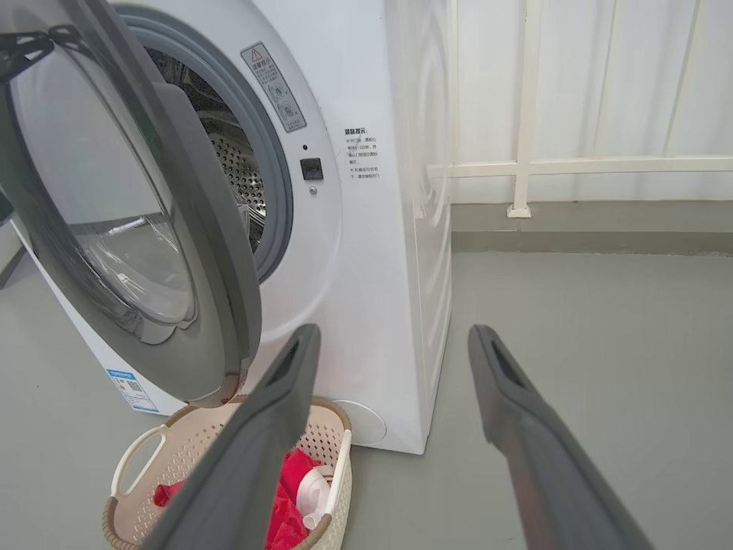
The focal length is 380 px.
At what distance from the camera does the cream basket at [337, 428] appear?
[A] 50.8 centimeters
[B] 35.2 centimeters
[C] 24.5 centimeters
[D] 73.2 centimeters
[A]
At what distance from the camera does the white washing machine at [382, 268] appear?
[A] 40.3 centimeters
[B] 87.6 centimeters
[A]
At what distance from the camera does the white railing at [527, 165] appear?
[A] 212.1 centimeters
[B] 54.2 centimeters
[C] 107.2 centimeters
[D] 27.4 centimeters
[C]
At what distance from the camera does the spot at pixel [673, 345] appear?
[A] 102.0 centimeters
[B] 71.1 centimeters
[B]
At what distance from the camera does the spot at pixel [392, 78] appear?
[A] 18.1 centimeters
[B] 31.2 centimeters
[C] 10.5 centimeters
[B]
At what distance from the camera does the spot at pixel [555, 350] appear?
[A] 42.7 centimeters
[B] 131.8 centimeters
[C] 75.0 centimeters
[C]
